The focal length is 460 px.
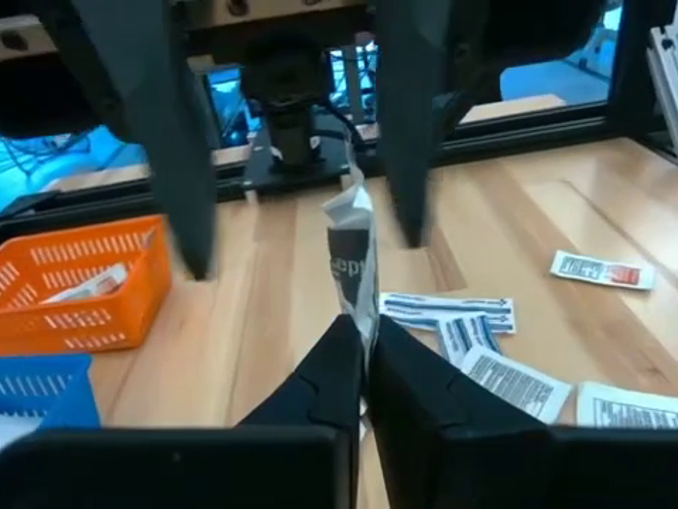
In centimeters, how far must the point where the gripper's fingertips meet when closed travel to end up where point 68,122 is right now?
10.3

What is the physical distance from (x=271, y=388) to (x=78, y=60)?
22.7 cm

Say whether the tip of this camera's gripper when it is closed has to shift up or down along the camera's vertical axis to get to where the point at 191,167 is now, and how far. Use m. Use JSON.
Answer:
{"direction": "up", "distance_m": 0.040}

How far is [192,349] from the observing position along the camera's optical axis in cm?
33.2

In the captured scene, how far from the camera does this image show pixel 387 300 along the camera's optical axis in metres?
0.338

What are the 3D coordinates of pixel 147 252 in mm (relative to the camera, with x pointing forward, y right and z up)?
(357, -152, 2)

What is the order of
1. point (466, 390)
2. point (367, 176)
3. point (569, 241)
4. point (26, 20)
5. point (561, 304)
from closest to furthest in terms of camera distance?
1. point (466, 390)
2. point (26, 20)
3. point (561, 304)
4. point (569, 241)
5. point (367, 176)

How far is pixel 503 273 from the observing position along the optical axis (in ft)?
1.152

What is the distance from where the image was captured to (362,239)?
92 millimetres

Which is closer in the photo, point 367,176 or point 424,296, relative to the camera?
point 424,296

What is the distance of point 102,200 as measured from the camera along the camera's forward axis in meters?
0.574

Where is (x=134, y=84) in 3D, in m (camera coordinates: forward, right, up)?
(0.096, -0.044, 0.036)

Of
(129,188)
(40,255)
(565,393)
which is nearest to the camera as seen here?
(565,393)

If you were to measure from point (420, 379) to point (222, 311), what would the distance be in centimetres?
31.1

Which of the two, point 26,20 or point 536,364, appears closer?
point 26,20

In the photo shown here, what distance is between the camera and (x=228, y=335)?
340 millimetres

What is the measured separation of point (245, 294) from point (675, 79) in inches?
17.88

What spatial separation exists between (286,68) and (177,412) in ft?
0.745

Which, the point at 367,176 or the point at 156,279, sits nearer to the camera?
the point at 156,279

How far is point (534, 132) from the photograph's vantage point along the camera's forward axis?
1.712ft

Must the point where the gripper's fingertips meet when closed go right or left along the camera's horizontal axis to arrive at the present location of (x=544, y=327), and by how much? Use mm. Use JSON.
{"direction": "right", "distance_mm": 126}

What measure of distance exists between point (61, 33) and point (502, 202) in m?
0.401

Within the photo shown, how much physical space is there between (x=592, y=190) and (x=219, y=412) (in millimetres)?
382

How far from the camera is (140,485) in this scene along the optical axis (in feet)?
0.116

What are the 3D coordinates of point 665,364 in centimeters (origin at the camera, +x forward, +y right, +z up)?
(26.1, 18.4, -6.2)

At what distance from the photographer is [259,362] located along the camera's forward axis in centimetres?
31.0

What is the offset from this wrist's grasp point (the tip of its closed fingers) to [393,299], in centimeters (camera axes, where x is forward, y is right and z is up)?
(22.9, 3.3, -1.3)
